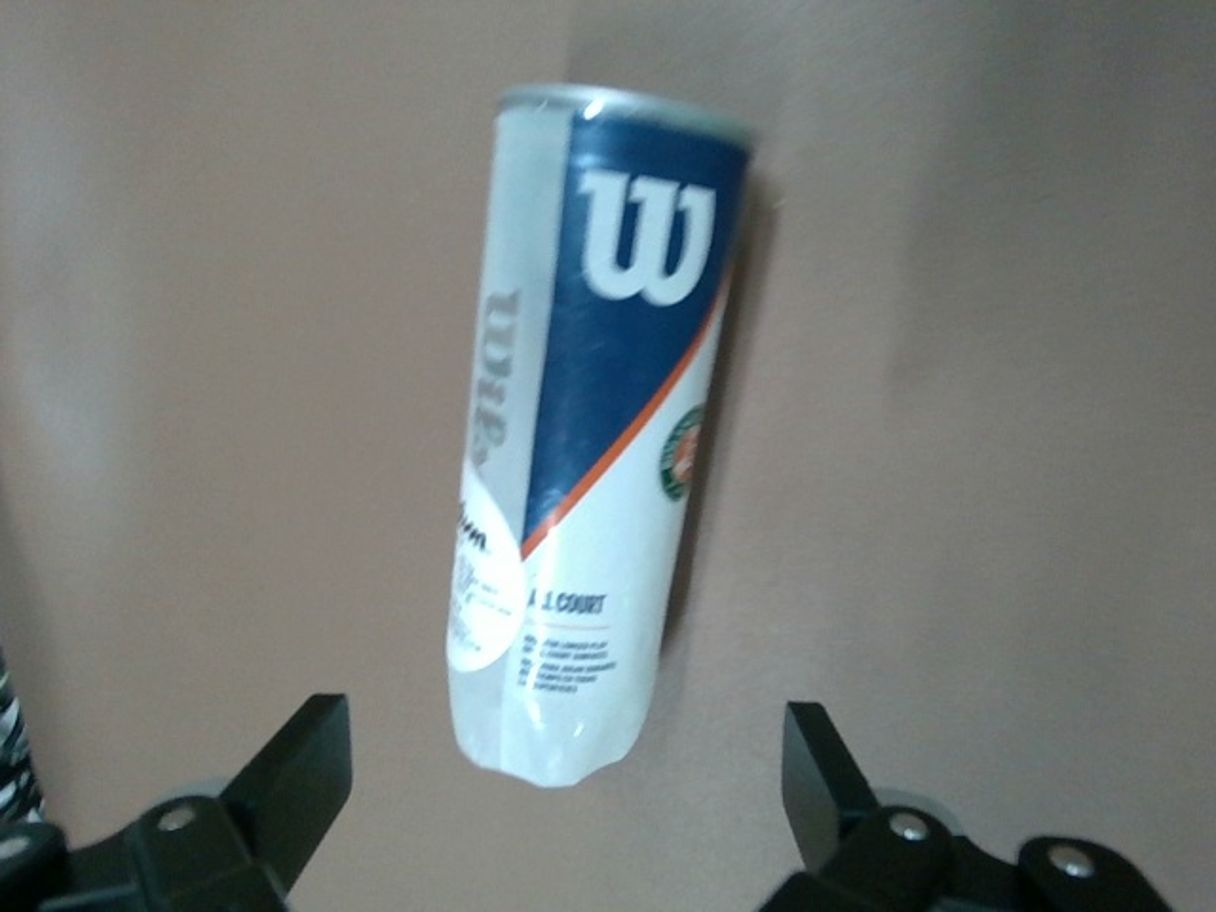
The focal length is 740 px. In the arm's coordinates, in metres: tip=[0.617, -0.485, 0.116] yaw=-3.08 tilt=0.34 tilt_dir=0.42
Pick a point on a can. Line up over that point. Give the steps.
Can: at (614, 185)
Where the gripper would land: (659, 608)
Error right in the image ≈ -0.003 m
Error up in the image ≈ 0.124 m
Image right, in the arm's axes = (cos(yaw), sin(yaw)) = (cos(-3.08), sin(-3.08)) = (-0.998, -0.062)
Image up, in the arm's axes = (-sin(yaw), cos(yaw)) = (0.062, -0.998)
Move = error right × image right + error up × image up = -0.003 × (-0.998, -0.062) + 0.124 × (0.062, -0.998) = (0.011, -0.124) m
Goal = tip + move = (0.617, -0.485) + (0.011, -0.124) = (0.628, -0.609) m
Distance to move = √(0.011² + (-0.124)²) = 0.124 m
Lined up already (within 0.02 m)? 0.124 ≥ 0.02, so no
